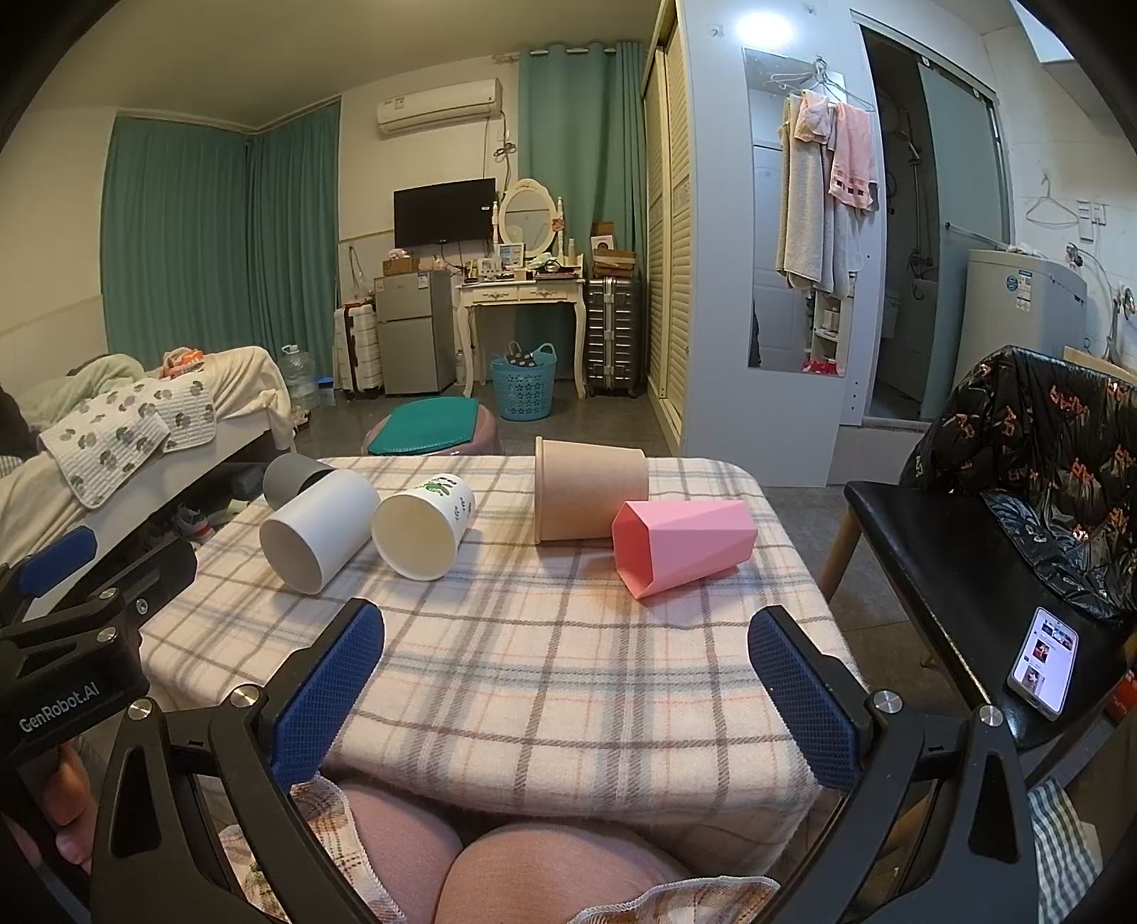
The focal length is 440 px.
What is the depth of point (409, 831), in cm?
16.0
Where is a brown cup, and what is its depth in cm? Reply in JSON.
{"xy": [582, 485], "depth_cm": 32.7}
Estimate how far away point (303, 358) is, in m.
2.533
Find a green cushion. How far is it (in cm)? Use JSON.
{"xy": [428, 425], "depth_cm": 77.9}
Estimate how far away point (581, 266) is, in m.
2.461
